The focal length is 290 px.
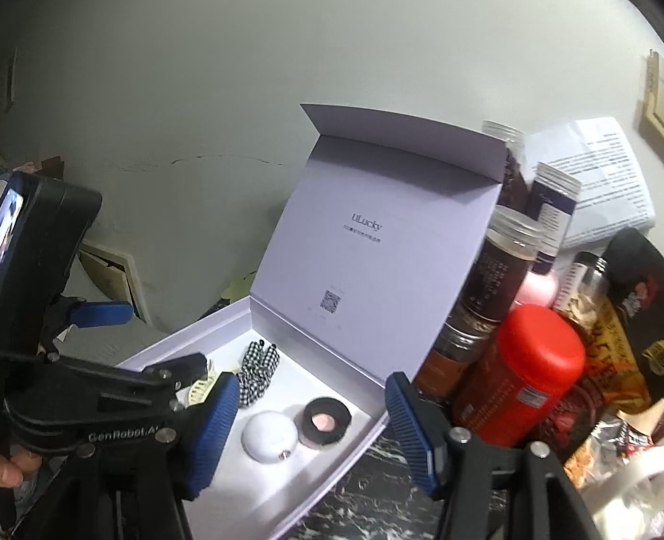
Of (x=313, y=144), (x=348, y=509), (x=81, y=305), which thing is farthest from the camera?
(x=313, y=144)

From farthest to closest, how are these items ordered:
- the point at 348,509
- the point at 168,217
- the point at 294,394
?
the point at 168,217
the point at 294,394
the point at 348,509

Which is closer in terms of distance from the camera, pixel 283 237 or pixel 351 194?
pixel 351 194

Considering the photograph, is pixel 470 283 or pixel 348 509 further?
pixel 470 283

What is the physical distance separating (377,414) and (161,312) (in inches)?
28.71

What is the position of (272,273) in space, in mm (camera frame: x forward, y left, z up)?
(346, 72, -4)

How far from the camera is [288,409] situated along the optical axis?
0.284 m

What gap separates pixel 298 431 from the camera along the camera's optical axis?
0.819 feet

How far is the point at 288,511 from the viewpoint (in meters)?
0.189

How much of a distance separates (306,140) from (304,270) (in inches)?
8.54

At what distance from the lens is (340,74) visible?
35.1cm

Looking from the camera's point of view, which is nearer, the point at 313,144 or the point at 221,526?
the point at 221,526

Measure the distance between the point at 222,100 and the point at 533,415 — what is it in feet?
2.006

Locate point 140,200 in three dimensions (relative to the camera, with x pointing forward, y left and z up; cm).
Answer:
(58.2, 45.3, 18.1)

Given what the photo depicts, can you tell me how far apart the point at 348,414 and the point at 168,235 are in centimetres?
57.8

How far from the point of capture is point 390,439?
268 millimetres

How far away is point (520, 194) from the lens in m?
0.296

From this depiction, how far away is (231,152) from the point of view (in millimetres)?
461

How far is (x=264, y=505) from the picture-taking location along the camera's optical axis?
0.191m

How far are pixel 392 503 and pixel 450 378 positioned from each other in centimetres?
14.9

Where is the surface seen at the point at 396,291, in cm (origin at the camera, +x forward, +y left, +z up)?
(27.0, -6.0, -1.9)

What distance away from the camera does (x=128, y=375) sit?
10.5 cm

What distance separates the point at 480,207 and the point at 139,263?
0.810m
